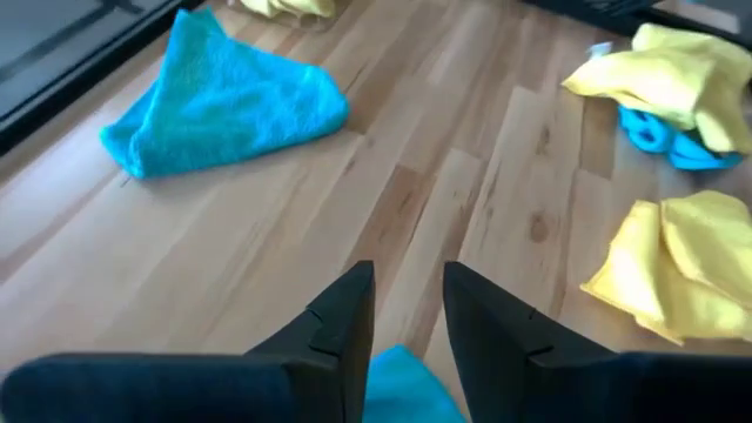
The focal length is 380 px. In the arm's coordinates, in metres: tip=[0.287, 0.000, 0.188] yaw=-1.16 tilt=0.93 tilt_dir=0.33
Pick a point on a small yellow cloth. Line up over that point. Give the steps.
Small yellow cloth: pixel (672, 276)
Where the gripper would land: (362, 390)
Offset right in the image ~ 0.265 m
Offset up in the image ~ 0.091 m
Image right, in the arm's axes = (cos(yaw), sin(yaw)) = (cos(-1.16), sin(-1.16)) = (0.399, -0.917)
Image up, in the arm's axes = (-sin(yaw), cos(yaw)) = (0.917, 0.399)
Move = offset right * image right + offset up * image up = 0.265 * (0.399, -0.917) + 0.091 * (0.917, 0.399) = (0.189, -0.207) m
Goal = tip + move = (0.287, 0.000) + (0.189, -0.207) = (0.476, -0.207) m
Distance to move = sqrt(0.189**2 + (-0.207)**2) = 0.280 m
Lined up already (within 0.02 m)? 0.280 >= 0.02, so no
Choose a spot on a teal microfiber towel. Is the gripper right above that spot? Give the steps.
Teal microfiber towel: pixel (239, 103)
Where the gripper would land: (362, 390)
Offset right in the image ~ -0.134 m
Offset up in the image ~ 0.260 m
Image right, in the arm's axes = (cos(yaw), sin(yaw)) = (cos(-1.16), sin(-1.16)) = (0.399, -0.917)
Image up, in the arm's axes = (-sin(yaw), cos(yaw)) = (0.917, 0.399)
Move = offset right * image right + offset up * image up = -0.134 * (0.399, -0.917) + 0.260 * (0.917, 0.399) = (0.185, 0.227) m
Goal = tip + move = (0.287, 0.000) + (0.185, 0.227) = (0.472, 0.227) m
Distance to move = sqrt(0.185**2 + 0.227**2) = 0.293 m
Lined up (within 0.02 m)? 0.293 >= 0.02, so no
